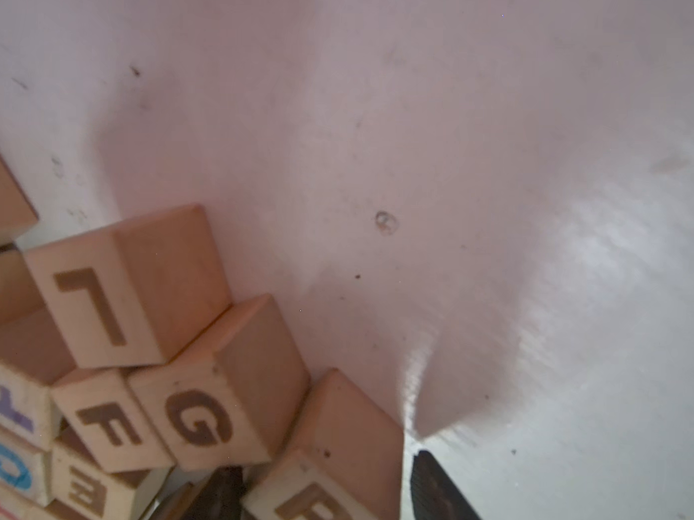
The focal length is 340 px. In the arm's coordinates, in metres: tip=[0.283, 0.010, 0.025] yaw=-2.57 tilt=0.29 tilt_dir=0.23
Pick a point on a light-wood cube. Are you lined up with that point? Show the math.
Light-wood cube: pixel (222, 400)
Where the gripper would land: (335, 471)
Offset right in the image ≈ -0.023 m
Offset up in the image ≈ 0.029 m
Image right, in the arm's axes = (cos(yaw), sin(yaw)) = (cos(-2.57), sin(-2.57)) = (-0.841, -0.541)
Image up, in the arm's axes = (-sin(yaw), cos(yaw)) = (0.541, -0.841)
Move = offset right * image right + offset up * image up = -0.023 * (-0.841, -0.541) + 0.029 * (0.541, -0.841) = (0.035, -0.012) m
New position = tip + move = (0.283, 0.010) + (0.035, -0.012) = (0.318, -0.002) m
Distance to move = sqrt(0.035^2 + (-0.012)^2) = 0.037 m
Lined up (within 0.02 m)? 0.037 >= 0.02, so no
